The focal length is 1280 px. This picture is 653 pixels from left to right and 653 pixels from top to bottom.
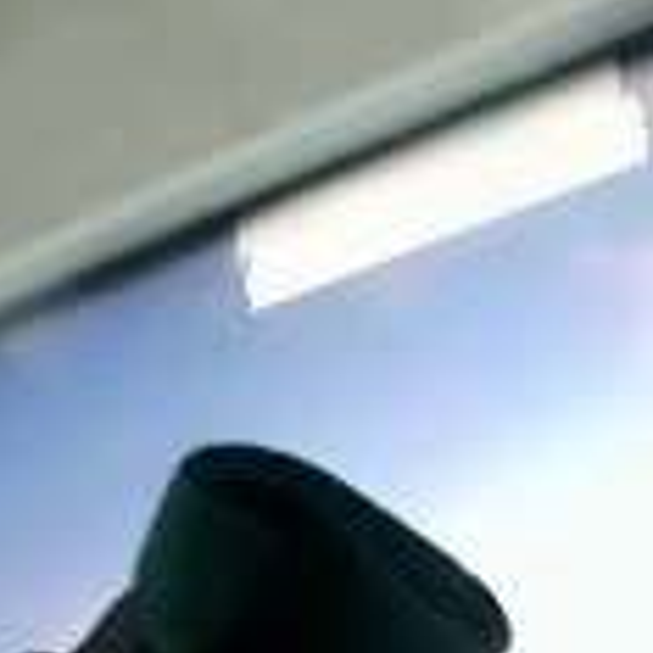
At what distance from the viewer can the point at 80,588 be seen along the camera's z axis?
0.97 m

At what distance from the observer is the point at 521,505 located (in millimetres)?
810

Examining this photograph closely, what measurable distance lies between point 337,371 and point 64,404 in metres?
0.29

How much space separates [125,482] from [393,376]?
240 mm

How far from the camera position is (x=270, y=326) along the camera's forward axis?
103.8 cm

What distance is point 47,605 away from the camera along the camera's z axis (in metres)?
0.98

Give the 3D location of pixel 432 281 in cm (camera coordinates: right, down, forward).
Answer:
(7.7, -3.2, 97.4)

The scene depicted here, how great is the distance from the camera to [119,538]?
38.59 inches

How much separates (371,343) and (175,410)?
178mm

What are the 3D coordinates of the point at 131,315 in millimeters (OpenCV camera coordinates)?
(-174, -11, 1147)

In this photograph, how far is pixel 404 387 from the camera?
0.92 meters

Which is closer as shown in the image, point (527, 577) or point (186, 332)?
point (527, 577)

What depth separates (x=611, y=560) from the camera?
75.7 centimetres

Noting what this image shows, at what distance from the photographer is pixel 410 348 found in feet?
3.09

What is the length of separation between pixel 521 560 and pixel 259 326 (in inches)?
13.43

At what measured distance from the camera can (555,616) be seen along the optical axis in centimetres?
75.1

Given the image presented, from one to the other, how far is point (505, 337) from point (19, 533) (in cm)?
43.7

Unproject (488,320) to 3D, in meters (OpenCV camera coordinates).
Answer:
(0.111, -0.003, 0.920)

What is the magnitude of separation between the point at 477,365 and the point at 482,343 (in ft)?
0.06
